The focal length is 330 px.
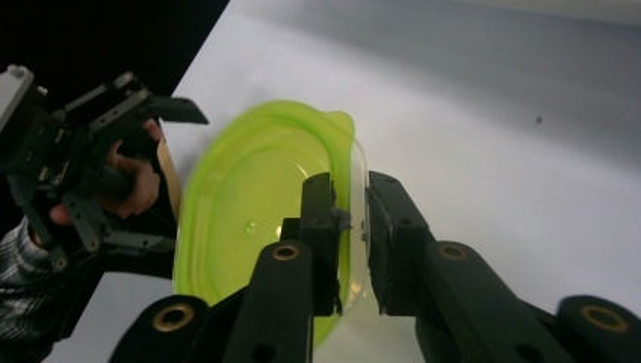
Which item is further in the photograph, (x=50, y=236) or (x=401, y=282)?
(x=50, y=236)

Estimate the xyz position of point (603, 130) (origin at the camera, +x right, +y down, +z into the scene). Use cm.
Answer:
(10.2, -1.8, 11.7)

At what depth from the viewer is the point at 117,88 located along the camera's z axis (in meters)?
0.253

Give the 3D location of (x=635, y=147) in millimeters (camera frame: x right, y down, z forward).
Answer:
(106, -11, 109)

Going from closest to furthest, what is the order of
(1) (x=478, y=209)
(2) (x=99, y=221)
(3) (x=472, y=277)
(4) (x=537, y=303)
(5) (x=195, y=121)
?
(3) (x=472, y=277) < (4) (x=537, y=303) < (1) (x=478, y=209) < (2) (x=99, y=221) < (5) (x=195, y=121)

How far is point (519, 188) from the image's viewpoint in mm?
129

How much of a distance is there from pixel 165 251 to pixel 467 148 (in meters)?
0.177

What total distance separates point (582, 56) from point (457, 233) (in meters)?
0.085

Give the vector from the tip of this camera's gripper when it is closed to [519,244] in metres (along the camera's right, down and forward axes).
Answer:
(0.066, 0.017, 0.011)

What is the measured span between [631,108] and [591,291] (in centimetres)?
6.5

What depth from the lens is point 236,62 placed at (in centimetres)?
34.7

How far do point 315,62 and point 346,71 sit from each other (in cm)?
3.9

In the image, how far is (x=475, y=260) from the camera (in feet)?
0.221

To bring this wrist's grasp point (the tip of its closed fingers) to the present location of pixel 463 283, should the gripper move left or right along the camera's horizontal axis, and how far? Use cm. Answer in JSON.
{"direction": "right", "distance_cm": 1.8}

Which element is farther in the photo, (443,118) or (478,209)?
(443,118)

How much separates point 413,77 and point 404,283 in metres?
0.136

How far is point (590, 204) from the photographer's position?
11.2 cm

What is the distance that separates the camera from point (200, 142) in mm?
341

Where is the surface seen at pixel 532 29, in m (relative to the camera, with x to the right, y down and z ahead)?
(0.095, -0.068, 0.145)

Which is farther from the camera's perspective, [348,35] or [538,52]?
[348,35]

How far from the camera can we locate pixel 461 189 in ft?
0.473

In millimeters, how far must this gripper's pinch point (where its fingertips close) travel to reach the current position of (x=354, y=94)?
116

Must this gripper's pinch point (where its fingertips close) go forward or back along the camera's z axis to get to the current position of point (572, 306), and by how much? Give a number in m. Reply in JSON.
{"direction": "back", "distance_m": 0.056}

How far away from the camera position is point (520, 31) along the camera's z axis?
149 millimetres

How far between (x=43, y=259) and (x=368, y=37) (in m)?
0.361

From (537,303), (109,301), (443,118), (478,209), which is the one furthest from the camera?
(109,301)

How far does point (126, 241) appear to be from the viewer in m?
0.203
